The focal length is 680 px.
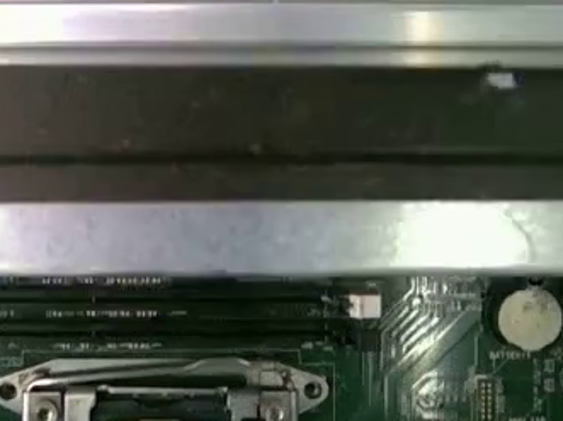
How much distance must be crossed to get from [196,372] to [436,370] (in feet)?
0.25

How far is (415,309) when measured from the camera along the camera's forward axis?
0.714 ft

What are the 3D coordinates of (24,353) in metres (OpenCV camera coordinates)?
(-0.079, 0.044, 0.200)

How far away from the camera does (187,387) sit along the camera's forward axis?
0.20m

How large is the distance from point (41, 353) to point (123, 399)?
29 millimetres

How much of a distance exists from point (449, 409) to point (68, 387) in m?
0.12

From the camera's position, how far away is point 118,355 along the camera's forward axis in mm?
204

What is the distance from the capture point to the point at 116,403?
20.1cm

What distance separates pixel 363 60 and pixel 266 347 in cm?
10.5

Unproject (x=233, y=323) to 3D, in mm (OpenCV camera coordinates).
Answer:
(-15, 35, 208)

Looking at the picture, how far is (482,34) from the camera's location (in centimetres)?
24.6

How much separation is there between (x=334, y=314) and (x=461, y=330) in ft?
0.14

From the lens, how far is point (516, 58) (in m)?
0.25

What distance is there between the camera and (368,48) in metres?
0.24

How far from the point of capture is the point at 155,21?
23.1 cm

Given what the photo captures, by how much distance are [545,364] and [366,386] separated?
5.7 centimetres

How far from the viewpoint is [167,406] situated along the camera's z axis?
0.665 feet

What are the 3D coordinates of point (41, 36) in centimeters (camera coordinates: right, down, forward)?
(-8.4, -6.1, 22.6)
